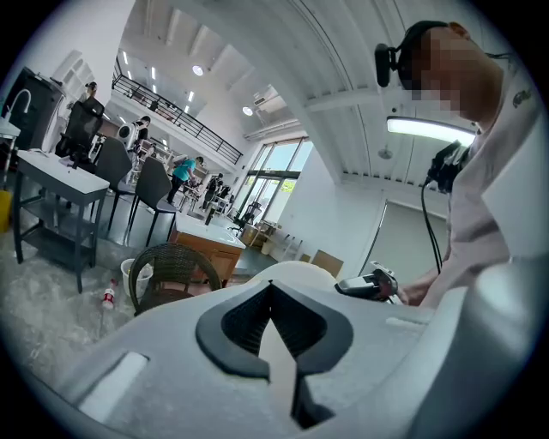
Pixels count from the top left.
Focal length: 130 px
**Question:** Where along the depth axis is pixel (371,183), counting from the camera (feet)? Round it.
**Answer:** From the viewpoint of this photo, pixel (371,183) is 8 feet away.

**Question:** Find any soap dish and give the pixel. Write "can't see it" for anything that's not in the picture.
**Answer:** can't see it

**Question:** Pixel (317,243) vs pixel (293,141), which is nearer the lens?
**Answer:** Looking at pixel (317,243) and pixel (293,141), the camera sits closer to pixel (317,243).

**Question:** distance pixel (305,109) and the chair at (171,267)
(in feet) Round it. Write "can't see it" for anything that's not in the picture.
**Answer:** Measured point to point, pixel (305,109) and the chair at (171,267) are 8 feet apart.

